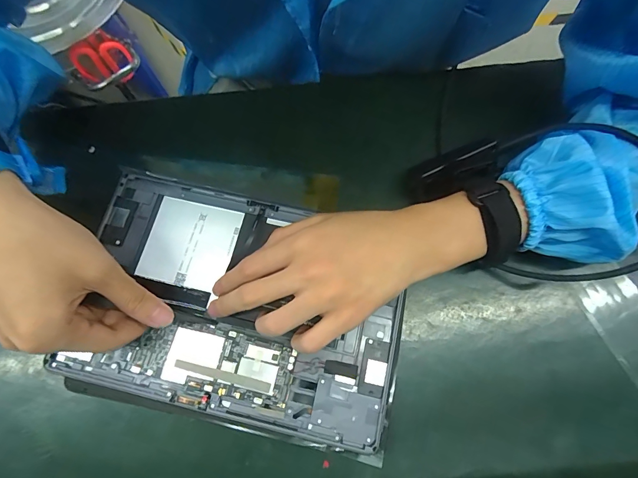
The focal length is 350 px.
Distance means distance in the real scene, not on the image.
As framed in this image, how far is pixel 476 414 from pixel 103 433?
282mm

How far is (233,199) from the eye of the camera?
298 mm

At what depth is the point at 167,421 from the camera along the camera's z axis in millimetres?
259

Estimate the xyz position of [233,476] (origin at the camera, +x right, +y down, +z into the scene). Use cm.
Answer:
(-6.3, 17.4, 25.5)

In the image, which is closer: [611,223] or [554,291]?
[611,223]

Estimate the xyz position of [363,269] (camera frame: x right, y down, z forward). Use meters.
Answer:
(0.030, 0.020, 0.234)

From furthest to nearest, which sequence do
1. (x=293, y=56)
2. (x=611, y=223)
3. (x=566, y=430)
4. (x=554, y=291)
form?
(x=293, y=56)
(x=554, y=291)
(x=566, y=430)
(x=611, y=223)

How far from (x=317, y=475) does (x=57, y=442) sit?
0.641 ft

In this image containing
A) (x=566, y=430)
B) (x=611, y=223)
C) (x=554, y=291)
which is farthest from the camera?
(x=554, y=291)

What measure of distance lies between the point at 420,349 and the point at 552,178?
0.520 feet

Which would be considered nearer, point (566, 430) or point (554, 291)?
point (566, 430)

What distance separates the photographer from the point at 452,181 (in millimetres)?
277

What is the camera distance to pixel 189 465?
25.4 centimetres

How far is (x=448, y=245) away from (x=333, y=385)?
5.21 inches

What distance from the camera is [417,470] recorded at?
0.26 metres

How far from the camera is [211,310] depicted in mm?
266

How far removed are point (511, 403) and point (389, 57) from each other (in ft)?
1.02

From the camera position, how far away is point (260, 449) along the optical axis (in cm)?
25.8

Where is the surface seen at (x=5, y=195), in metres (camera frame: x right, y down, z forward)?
(-0.181, -0.025, 0.201)

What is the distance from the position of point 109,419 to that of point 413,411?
0.752 ft

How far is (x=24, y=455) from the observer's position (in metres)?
0.26

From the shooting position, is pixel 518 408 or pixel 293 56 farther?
pixel 293 56

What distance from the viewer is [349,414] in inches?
9.84
